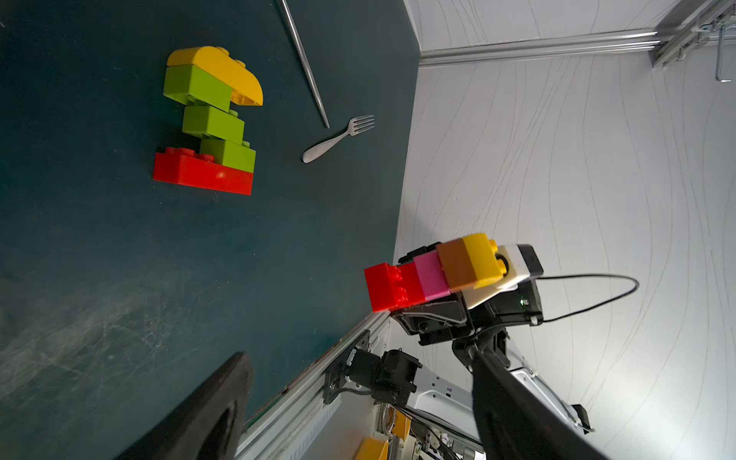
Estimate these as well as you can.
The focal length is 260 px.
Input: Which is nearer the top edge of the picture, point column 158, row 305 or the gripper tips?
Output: point column 158, row 305
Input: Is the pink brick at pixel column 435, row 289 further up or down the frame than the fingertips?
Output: up
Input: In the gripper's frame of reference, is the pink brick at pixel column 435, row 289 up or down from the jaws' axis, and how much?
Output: down 0.053 m
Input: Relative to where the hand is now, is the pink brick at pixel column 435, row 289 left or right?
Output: right
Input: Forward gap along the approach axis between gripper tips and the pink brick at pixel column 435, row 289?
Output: 0.102 m
